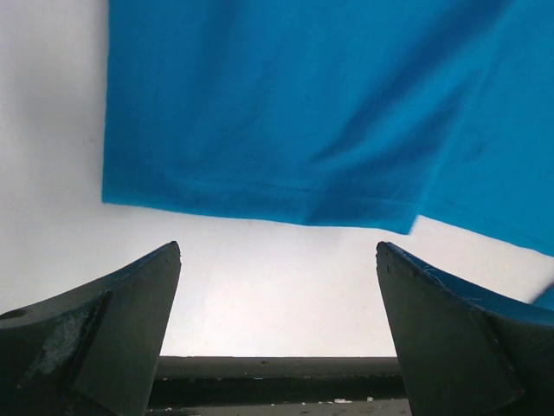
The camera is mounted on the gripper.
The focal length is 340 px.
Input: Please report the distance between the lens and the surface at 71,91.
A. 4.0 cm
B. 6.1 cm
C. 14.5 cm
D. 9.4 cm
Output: C.
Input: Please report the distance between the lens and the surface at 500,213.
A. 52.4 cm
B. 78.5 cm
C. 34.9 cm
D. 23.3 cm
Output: D.
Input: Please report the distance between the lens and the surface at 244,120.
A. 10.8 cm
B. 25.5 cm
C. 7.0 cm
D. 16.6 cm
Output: D.
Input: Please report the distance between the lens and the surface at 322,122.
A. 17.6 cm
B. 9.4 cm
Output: A.
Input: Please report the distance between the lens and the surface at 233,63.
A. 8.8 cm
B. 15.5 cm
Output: B.
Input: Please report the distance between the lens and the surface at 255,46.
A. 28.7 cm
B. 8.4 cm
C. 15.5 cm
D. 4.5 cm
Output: C.
